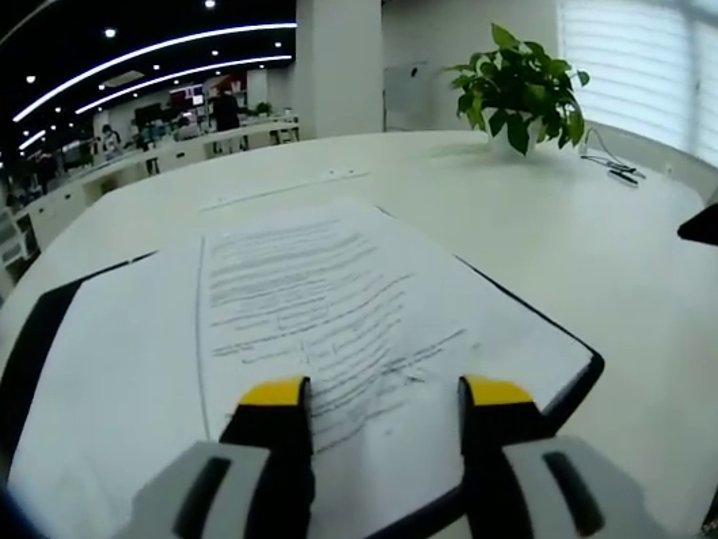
Question: Tell me the distance from the camera to the point at (512, 145).
Answer: approximately 54.5 cm

Question: How far into the scene is the point at (221, 190), counting from the camera?
Answer: approximately 45.3 cm

Question: Estimate the camera's range to the point at (277, 334).
Answer: approximately 15.3 cm

